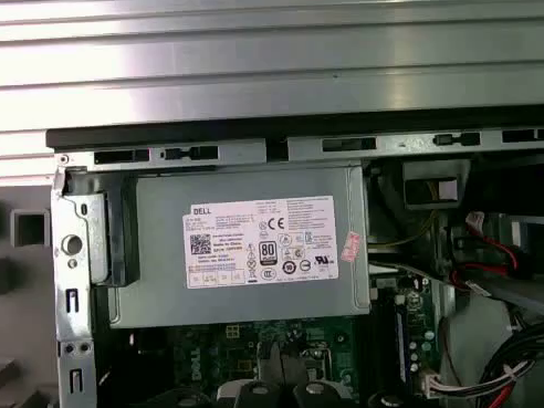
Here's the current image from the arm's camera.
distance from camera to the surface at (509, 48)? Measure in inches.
It's roughly 15.6 inches from the lens.

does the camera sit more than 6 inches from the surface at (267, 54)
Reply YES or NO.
YES

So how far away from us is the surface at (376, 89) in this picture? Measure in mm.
I'd estimate 389 millimeters.

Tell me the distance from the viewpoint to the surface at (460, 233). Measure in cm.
The surface at (460, 233) sits about 37.2 centimeters away.

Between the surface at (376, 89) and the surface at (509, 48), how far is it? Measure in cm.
That's roughly 12.7 centimeters.

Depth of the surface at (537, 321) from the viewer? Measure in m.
Roughly 0.331 meters.

